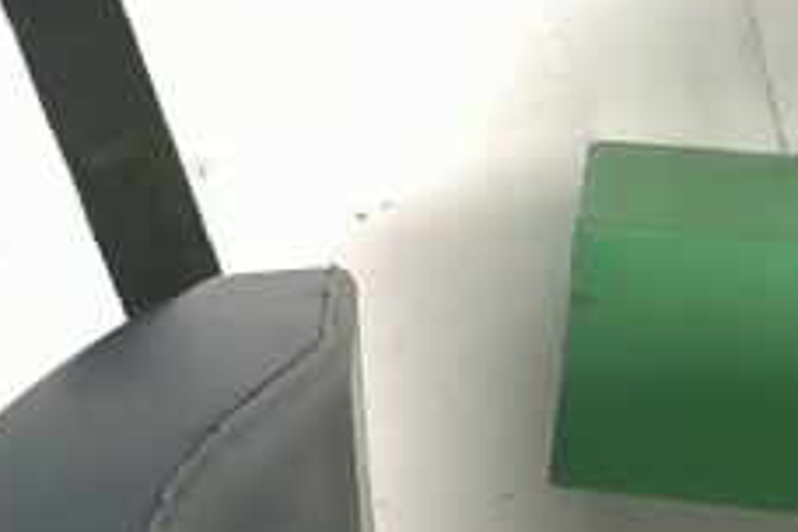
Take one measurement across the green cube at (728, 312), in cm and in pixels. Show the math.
True size ≈ 5.1 cm
Edge pixels: (707, 503), (746, 155)
Size in the image = √((746 − 707)² + (503 − 155)²) = 350 px
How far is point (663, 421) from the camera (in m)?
0.18
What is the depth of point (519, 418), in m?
0.23
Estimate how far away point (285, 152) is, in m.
0.22
